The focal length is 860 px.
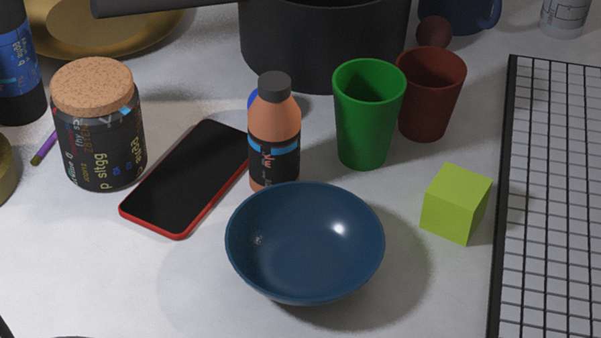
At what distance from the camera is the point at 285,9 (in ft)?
2.889

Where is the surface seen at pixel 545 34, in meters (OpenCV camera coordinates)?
(0.299, -0.164, 1.044)

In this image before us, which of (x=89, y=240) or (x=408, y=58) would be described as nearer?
(x=89, y=240)

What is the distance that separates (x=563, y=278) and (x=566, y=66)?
31.8 centimetres

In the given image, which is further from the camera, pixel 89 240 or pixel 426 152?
pixel 426 152

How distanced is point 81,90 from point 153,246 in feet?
0.510

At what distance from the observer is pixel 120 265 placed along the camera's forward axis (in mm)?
769

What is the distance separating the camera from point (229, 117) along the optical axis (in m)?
0.920

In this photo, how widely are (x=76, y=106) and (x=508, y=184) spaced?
0.414 meters

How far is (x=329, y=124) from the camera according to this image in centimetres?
91.5

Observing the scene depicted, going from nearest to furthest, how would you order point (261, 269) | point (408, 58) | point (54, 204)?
point (261, 269), point (54, 204), point (408, 58)

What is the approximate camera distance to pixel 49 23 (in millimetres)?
1031

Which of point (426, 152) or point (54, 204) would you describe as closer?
point (54, 204)

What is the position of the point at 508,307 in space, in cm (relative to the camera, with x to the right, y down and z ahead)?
(17.6, 11.7, 72.4)

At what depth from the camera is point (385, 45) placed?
93.3cm

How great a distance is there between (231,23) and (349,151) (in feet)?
0.944

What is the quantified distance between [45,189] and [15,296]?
0.426 feet

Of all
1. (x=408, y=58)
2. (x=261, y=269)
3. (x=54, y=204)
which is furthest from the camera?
(x=408, y=58)

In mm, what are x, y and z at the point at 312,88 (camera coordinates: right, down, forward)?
(14, -89, 944)

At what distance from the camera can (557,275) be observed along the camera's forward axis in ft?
2.461

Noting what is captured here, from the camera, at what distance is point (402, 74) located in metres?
0.824

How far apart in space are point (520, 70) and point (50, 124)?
1.701 feet

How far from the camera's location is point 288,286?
75.1cm
